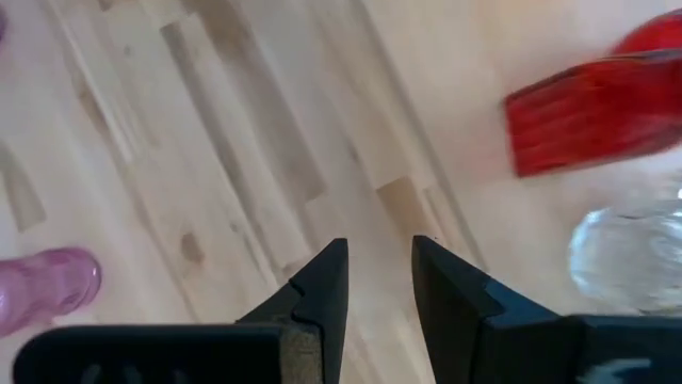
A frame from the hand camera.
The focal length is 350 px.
Question: Need to know the nearer one: the surface at (260, 21) or the surface at (538, 243).
Answer: Depth-wise, of the surface at (260, 21) and the surface at (538, 243), the nearer is the surface at (538, 243).

Question: Need to know the nearer one: the surface at (505, 171) or the surface at (402, 242).
Answer: Depth-wise, of the surface at (505, 171) and the surface at (402, 242), the nearer is the surface at (505, 171).

Question: Need to know the nearer one: the surface at (14, 308) or the surface at (187, 91).
Answer: Depth-wise, of the surface at (14, 308) and the surface at (187, 91), the nearer is the surface at (14, 308).

